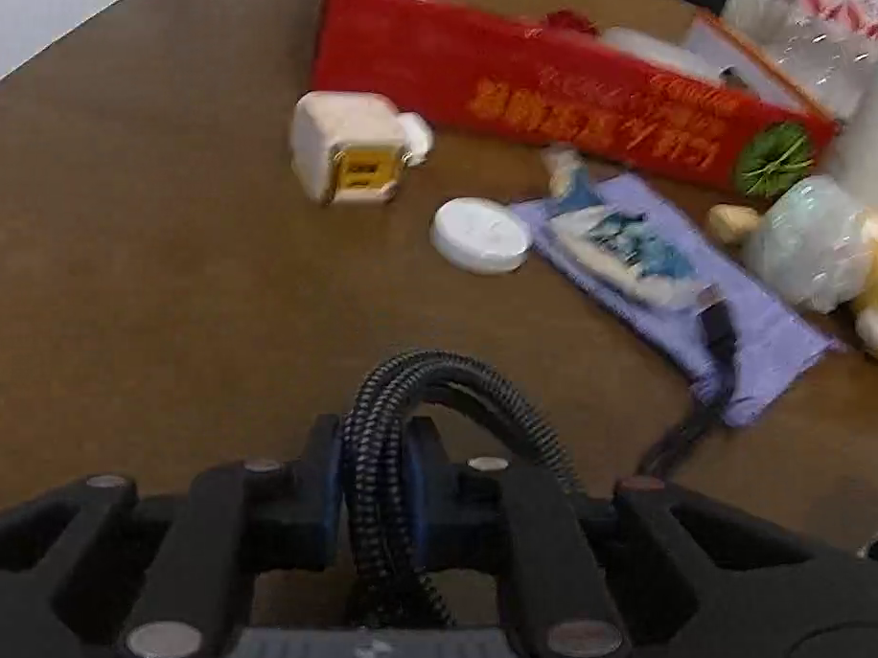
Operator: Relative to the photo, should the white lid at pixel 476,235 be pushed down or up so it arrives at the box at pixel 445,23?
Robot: up
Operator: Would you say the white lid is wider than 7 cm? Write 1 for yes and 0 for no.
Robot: 0
